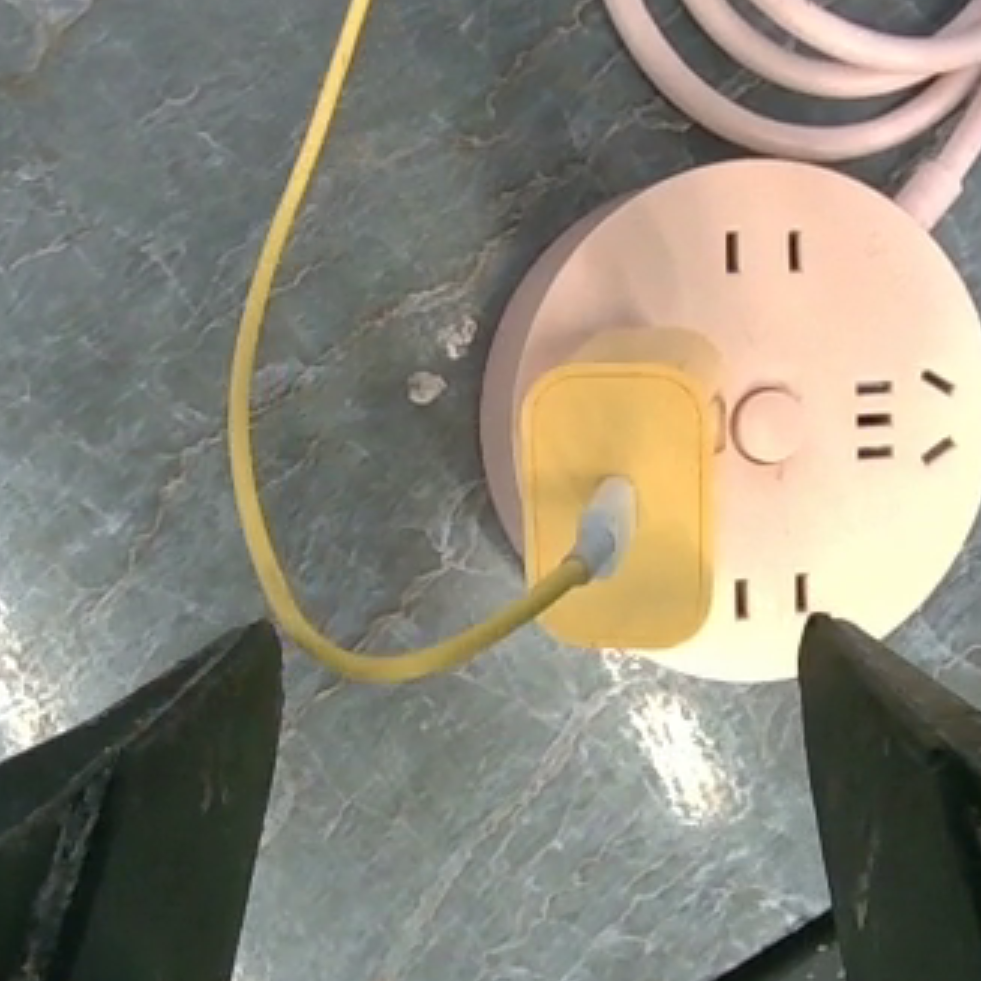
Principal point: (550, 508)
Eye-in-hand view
Q1. How far and in which direction is the socket from the gripper's fingertips? Give it as x, y, z in inches using camera axes x forward, y left, z up.
A1. 3.0, -2.2, 2.3

Q2. vector from the fingertips to the yellow plug, camera axes (x forward, y left, z up), in inches?
A2. 0.6, -0.5, 1.3

